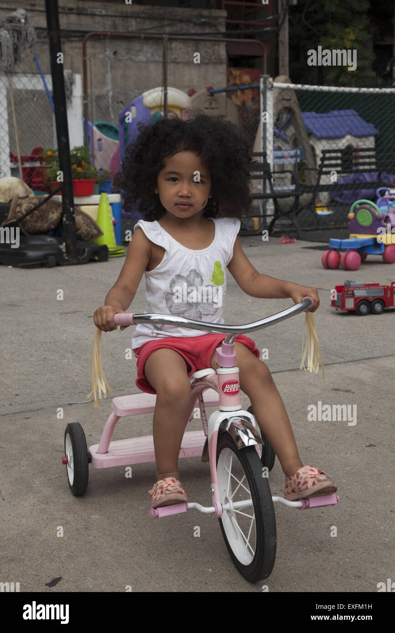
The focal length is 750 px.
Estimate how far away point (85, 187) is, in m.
8.609
